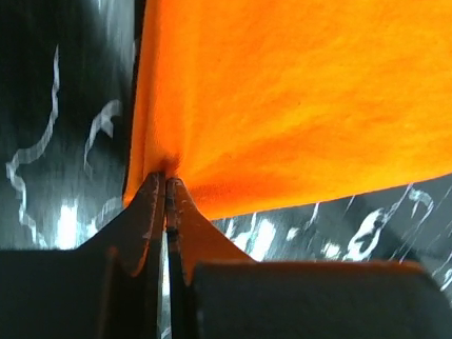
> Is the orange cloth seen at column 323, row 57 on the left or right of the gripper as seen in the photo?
right
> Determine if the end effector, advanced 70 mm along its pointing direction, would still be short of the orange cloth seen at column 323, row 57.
no
